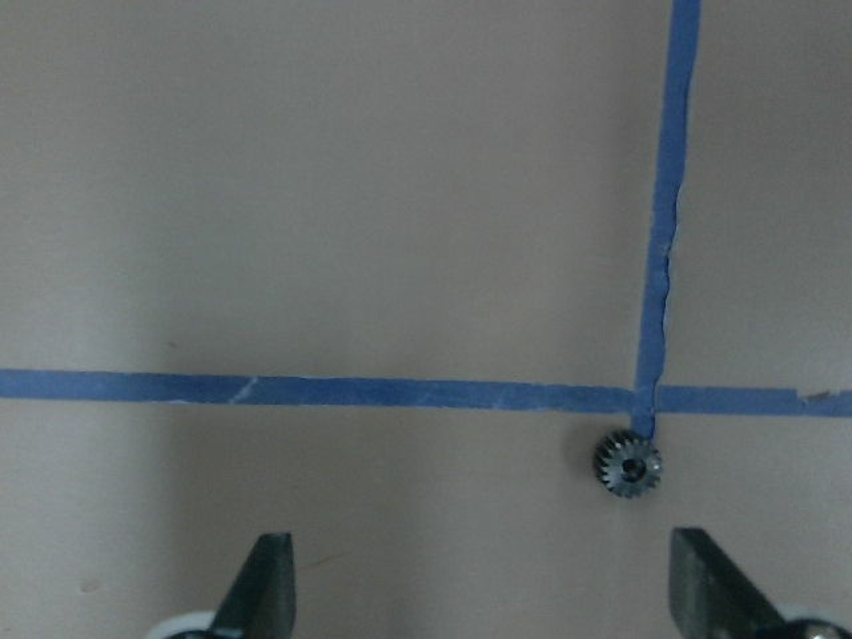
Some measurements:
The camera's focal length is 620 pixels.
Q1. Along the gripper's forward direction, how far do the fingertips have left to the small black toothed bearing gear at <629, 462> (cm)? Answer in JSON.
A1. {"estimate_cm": 5.9}

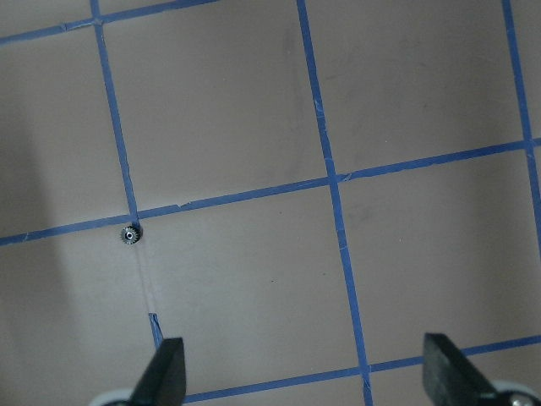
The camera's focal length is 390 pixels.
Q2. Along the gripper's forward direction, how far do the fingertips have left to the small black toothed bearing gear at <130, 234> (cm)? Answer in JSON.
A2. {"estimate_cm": 32.0}

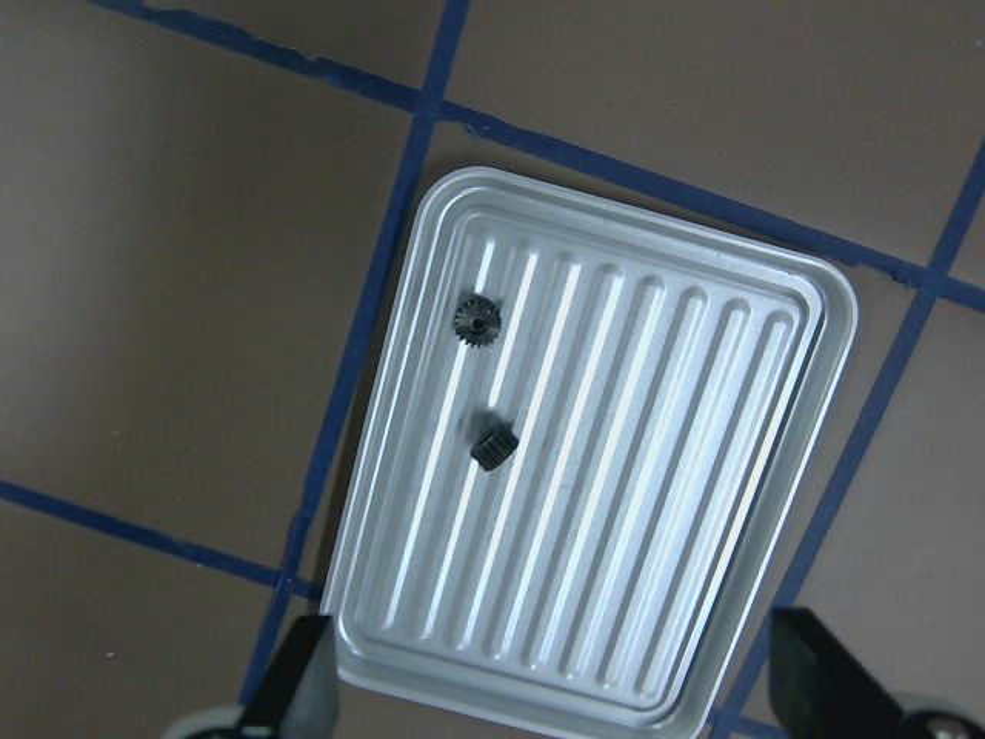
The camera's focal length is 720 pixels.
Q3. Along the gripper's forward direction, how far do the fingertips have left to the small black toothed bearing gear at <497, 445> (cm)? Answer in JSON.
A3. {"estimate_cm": 16.9}

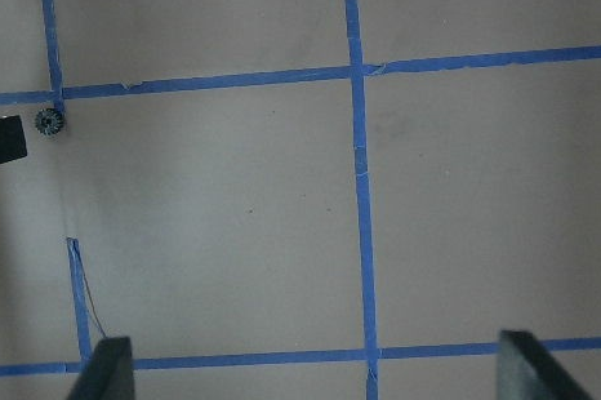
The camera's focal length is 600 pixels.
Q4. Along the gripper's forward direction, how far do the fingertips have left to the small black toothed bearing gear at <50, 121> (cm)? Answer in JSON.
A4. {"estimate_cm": 34.0}

